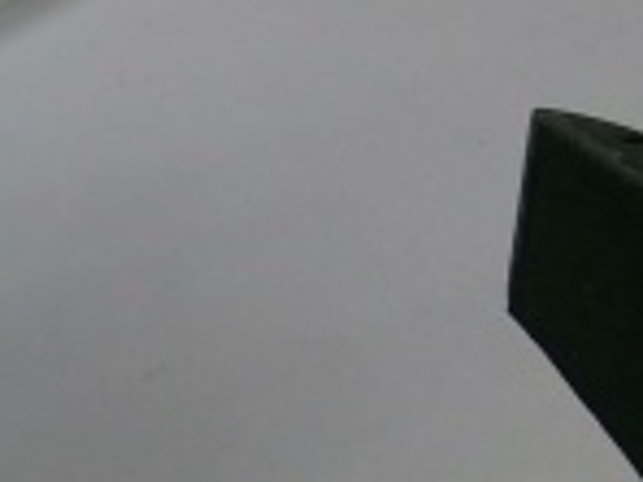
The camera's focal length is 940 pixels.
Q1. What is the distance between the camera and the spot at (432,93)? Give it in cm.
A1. 25.9 cm

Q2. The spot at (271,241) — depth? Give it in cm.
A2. 22.6 cm

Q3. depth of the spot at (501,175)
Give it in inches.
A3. 10.0 in

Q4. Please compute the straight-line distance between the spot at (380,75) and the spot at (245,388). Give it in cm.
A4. 9.6 cm

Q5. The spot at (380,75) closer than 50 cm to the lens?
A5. yes

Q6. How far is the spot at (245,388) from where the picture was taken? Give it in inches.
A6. 8.2 in

